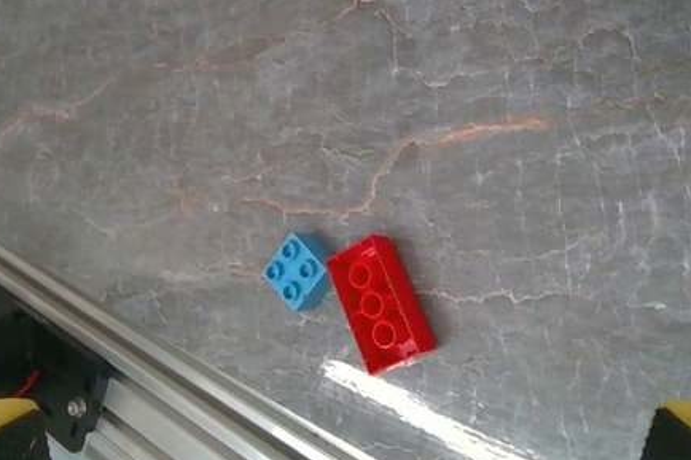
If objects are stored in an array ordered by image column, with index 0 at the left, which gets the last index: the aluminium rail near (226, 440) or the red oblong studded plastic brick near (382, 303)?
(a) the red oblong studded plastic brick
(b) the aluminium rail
(a)
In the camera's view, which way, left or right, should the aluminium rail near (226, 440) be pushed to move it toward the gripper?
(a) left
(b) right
(b)
